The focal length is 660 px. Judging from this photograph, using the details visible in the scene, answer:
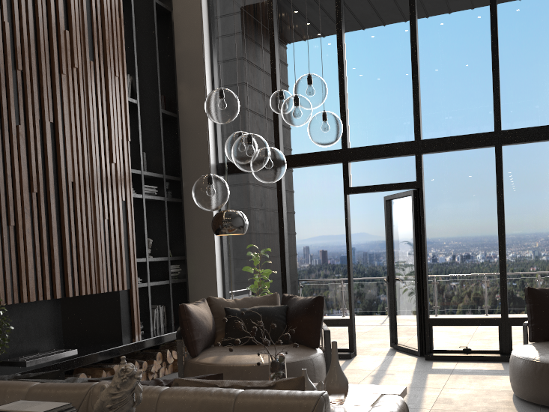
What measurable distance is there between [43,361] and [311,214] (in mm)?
3859

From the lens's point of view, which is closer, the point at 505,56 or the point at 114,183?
the point at 114,183

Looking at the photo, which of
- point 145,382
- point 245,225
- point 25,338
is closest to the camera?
point 145,382

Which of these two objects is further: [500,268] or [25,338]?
[500,268]

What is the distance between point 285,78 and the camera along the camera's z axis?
27.8ft

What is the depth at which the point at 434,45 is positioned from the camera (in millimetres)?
7841

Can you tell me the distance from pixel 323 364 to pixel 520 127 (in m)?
3.53

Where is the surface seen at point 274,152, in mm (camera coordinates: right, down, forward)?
(-3, -341, 4323)

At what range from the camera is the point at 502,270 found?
7.34m

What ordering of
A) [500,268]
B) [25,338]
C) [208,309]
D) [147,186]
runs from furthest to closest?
[147,186], [500,268], [208,309], [25,338]

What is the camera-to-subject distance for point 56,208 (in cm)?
598

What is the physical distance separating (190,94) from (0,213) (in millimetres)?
3823

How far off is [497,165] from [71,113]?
4.54 meters

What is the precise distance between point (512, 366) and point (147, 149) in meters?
4.99

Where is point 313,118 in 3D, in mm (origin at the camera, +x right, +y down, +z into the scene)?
(257, -575, 4499)

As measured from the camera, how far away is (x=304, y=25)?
27.6 ft

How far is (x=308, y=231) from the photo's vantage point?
27.1ft

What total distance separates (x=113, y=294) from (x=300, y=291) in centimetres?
251

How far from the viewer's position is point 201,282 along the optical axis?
8.46m

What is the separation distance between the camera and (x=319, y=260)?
819cm

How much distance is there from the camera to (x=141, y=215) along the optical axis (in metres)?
7.67

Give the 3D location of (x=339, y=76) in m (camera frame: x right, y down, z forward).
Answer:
(0.77, -1.53, 8.11)
